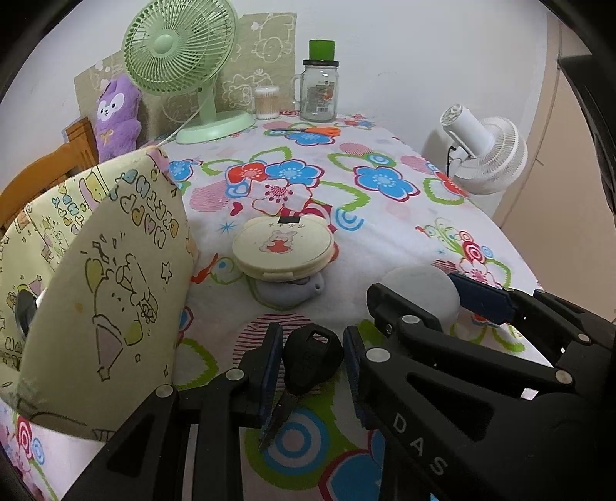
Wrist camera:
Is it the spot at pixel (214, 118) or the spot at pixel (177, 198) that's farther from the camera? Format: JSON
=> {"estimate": "spot at pixel (214, 118)"}
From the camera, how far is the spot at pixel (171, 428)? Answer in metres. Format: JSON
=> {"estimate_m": 0.051}
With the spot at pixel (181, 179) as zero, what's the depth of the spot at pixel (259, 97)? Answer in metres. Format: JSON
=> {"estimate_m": 0.139}
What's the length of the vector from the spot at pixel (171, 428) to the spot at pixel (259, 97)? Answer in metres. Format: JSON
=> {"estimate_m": 0.553}
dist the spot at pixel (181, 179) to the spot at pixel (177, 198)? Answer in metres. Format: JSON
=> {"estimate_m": 0.171}
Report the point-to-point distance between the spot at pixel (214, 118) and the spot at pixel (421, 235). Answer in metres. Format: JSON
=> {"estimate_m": 0.451}
